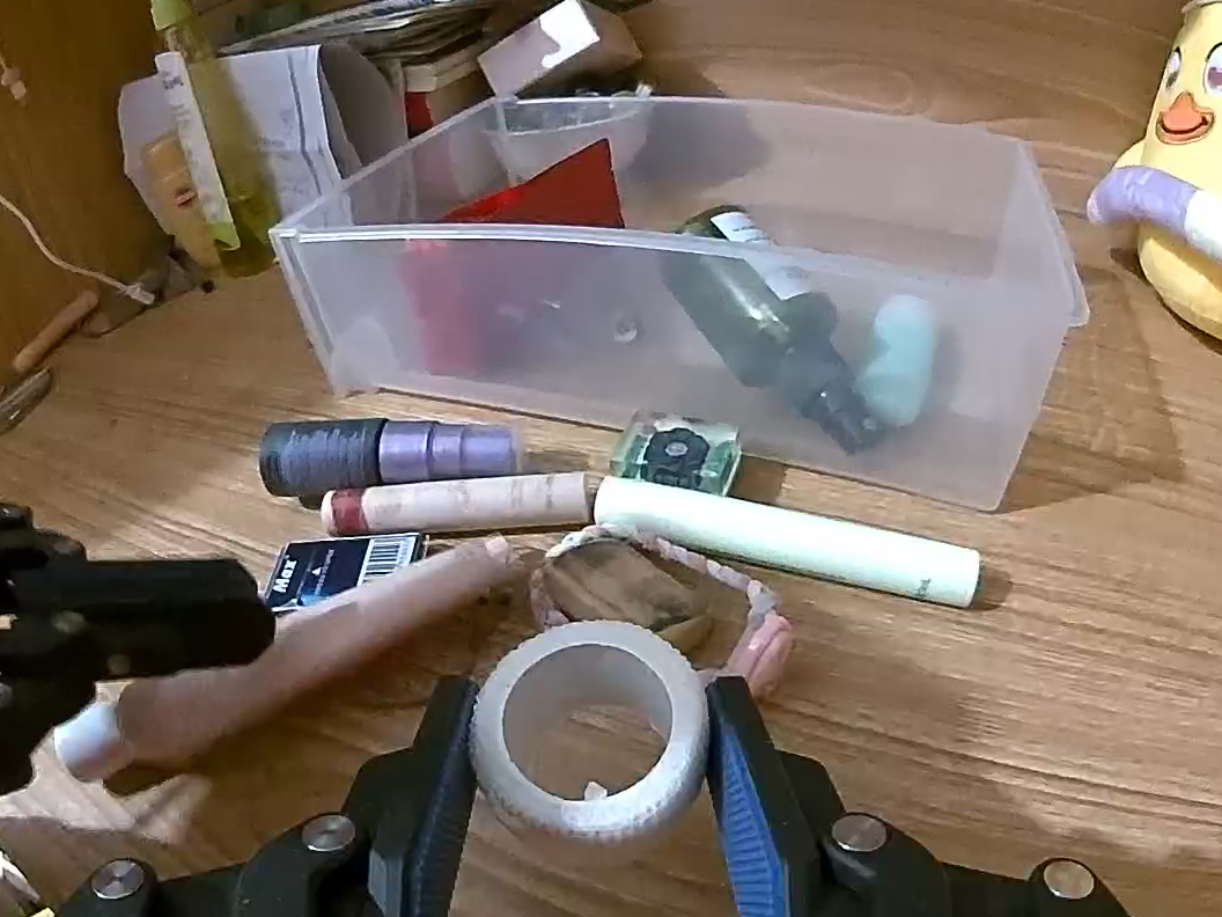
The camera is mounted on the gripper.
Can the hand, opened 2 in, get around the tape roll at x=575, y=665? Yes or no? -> Yes.
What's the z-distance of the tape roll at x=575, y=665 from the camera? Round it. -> Roughly 5 in.
